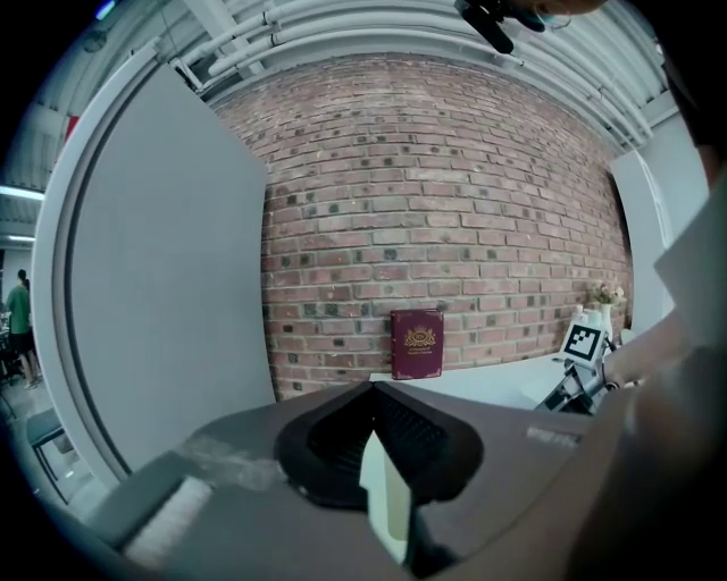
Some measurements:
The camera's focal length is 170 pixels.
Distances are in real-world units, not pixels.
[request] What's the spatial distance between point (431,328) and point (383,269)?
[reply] ~9.3 inches.
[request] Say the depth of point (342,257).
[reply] ~21.7 inches.
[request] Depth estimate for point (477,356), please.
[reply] ~20.6 inches.
